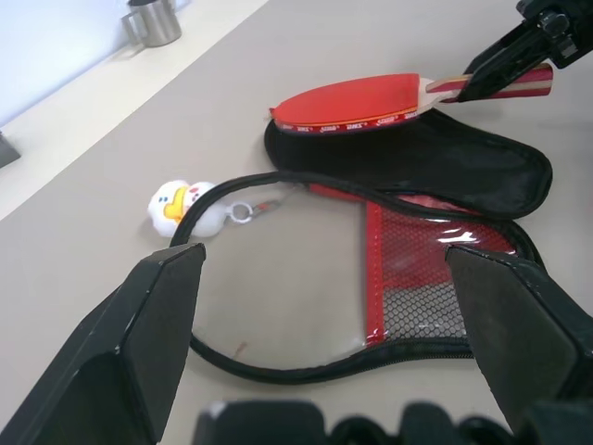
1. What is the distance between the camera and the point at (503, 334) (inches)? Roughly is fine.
3 in
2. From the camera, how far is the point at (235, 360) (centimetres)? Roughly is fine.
21 cm
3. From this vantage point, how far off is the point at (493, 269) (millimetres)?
81 mm
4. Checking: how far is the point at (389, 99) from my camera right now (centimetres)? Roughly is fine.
31 cm
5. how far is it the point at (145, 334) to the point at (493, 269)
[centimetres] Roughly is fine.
7 cm
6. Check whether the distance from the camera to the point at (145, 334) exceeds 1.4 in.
yes
